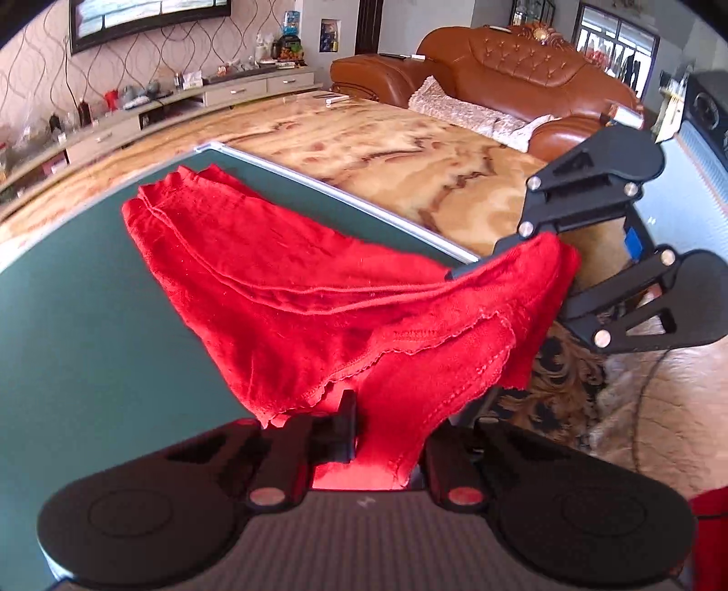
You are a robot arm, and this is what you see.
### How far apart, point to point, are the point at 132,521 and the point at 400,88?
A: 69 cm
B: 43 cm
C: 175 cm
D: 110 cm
C

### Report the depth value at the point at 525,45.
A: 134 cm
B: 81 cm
A

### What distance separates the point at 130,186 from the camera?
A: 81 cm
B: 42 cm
B

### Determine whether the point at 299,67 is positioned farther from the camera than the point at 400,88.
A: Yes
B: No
A

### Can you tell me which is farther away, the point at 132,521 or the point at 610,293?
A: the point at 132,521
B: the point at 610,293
B

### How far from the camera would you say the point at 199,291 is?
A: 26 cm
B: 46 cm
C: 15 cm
A

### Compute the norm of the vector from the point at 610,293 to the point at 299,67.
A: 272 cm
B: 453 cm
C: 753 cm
A

